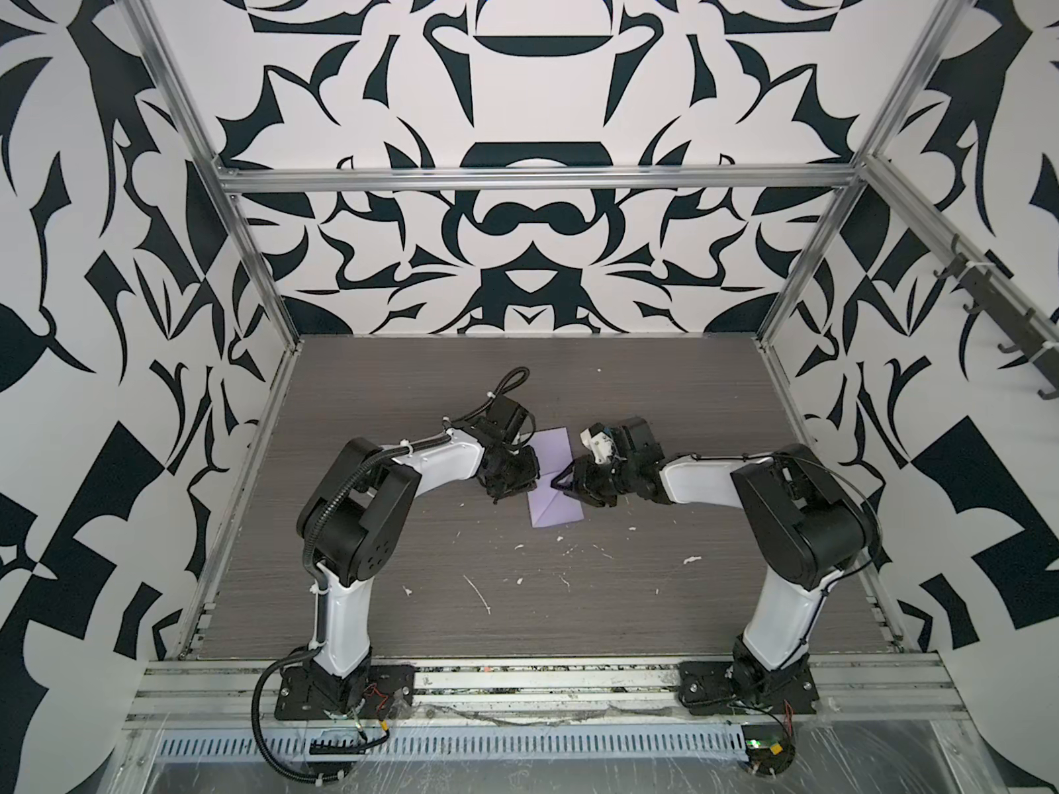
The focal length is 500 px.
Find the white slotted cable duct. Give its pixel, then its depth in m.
(204, 743), 0.717 m
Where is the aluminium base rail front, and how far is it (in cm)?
(169, 694), 76.5 cm
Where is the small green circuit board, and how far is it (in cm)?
(771, 747), 71.9 cm
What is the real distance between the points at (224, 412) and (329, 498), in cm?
61.7
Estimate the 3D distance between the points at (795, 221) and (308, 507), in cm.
107.1
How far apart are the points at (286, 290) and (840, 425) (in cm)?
124.5
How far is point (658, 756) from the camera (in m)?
0.704
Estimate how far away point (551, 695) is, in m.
0.758
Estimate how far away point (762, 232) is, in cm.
107.9
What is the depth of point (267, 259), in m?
1.116
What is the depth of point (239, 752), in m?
0.709
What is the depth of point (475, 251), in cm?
111.1
